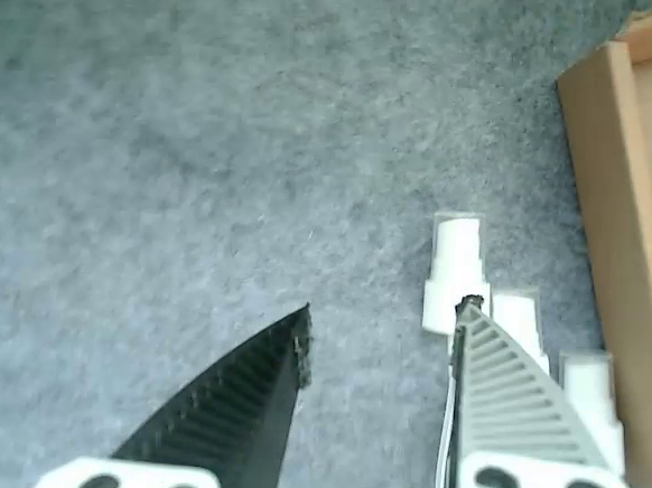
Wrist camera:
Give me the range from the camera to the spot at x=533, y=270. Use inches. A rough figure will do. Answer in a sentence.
I'd say 7 inches.
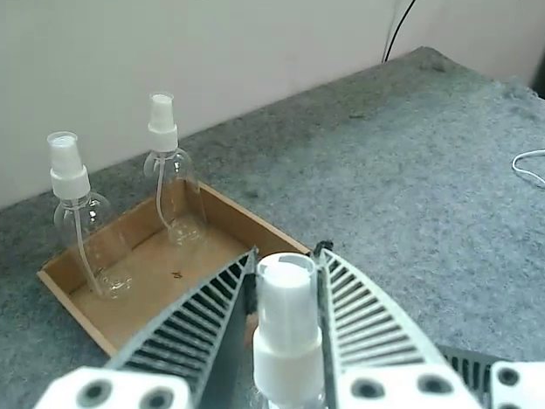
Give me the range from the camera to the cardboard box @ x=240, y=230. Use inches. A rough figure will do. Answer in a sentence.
I'd say 15 inches.
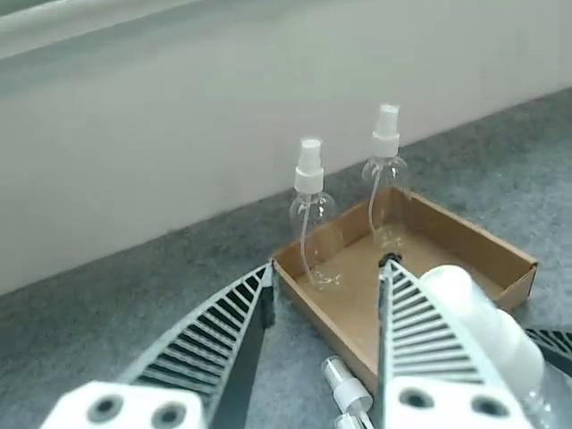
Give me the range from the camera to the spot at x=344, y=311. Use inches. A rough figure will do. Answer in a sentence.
I'd say 14 inches.
